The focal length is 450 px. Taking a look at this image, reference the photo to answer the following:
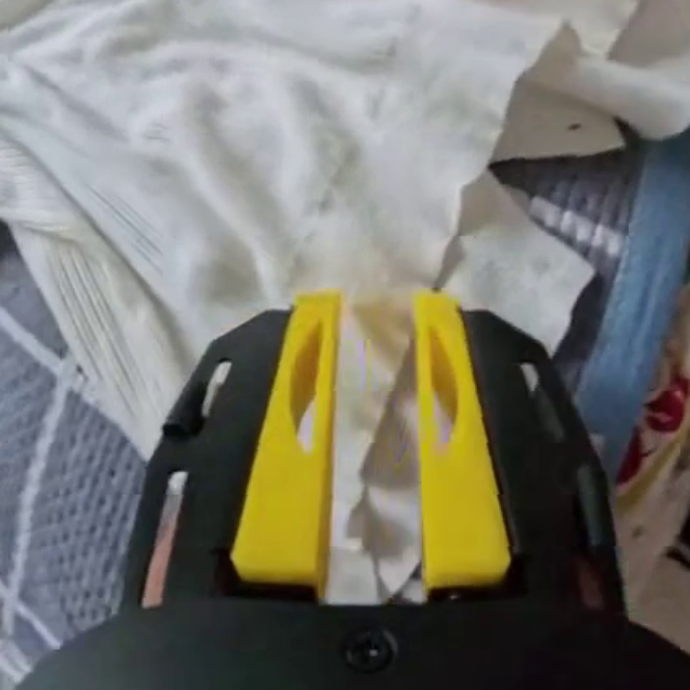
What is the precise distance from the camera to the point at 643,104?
0.163m

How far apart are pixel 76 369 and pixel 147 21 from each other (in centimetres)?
24.0

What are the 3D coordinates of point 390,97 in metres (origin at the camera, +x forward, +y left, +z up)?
(0.201, -0.021, 0.120)

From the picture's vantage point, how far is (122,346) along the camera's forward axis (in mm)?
241

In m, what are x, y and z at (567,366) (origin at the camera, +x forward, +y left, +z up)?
(0.188, -0.099, -0.011)

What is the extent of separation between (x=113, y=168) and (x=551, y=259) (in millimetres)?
251

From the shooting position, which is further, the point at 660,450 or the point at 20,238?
the point at 20,238

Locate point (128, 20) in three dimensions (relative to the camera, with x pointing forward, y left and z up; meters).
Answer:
(0.257, 0.163, 0.230)

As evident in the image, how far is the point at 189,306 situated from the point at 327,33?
16.8 centimetres

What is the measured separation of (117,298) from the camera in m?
0.243

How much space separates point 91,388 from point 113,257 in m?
0.078

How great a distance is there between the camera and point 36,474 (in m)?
0.256

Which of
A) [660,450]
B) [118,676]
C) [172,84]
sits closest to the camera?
[118,676]

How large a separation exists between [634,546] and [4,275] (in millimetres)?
432

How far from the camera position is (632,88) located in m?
0.162

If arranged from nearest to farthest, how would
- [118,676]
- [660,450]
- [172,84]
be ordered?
1. [118,676]
2. [660,450]
3. [172,84]

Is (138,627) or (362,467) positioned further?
(362,467)

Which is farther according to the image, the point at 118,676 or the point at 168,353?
the point at 168,353

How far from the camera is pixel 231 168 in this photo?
0.222 meters

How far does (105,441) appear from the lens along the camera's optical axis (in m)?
0.242

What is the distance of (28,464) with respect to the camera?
25.8 cm

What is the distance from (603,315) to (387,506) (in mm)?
131

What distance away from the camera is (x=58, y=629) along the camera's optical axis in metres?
0.248
